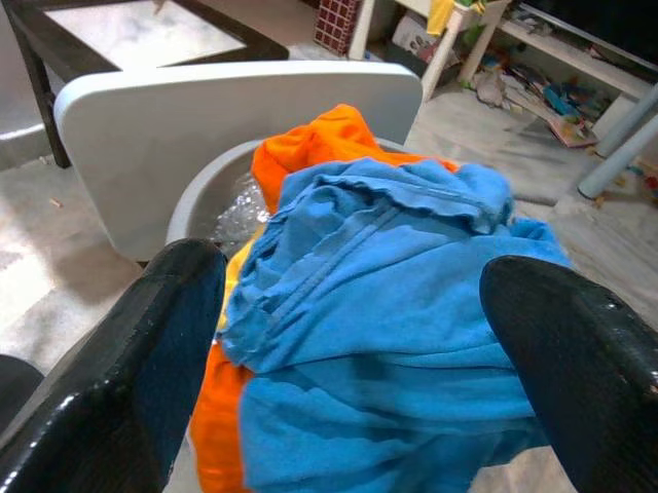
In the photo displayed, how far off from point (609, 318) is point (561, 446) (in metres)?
0.026

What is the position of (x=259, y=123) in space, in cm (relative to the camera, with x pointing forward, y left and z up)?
(41.8, 7.3, 12.4)

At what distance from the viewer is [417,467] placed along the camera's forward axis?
221 millimetres

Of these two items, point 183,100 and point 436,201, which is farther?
point 183,100

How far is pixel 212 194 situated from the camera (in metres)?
0.368

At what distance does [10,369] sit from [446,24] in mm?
1747

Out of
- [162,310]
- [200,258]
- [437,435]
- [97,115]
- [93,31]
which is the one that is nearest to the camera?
[162,310]

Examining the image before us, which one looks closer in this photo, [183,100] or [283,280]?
[283,280]

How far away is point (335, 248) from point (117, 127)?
22.5cm

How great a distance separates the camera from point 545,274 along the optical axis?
0.083m

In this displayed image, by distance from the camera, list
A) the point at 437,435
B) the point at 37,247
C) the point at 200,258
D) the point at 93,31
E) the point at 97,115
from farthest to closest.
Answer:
1. the point at 37,247
2. the point at 93,31
3. the point at 97,115
4. the point at 437,435
5. the point at 200,258

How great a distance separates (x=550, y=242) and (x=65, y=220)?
3.454ft

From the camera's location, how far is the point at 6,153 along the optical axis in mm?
1008

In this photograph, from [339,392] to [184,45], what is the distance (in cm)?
80.9

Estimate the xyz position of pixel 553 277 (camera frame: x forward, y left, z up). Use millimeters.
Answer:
(81, -43, -6)

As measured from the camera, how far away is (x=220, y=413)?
0.774 feet

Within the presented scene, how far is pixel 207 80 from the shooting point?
1.183 ft

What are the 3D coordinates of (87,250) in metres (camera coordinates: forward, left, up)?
(0.952, 0.565, -0.010)

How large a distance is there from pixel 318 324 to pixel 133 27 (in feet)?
2.750

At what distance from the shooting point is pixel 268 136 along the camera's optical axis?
433 mm

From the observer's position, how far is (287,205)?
0.937 ft

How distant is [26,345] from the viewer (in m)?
0.792

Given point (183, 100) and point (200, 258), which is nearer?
point (200, 258)
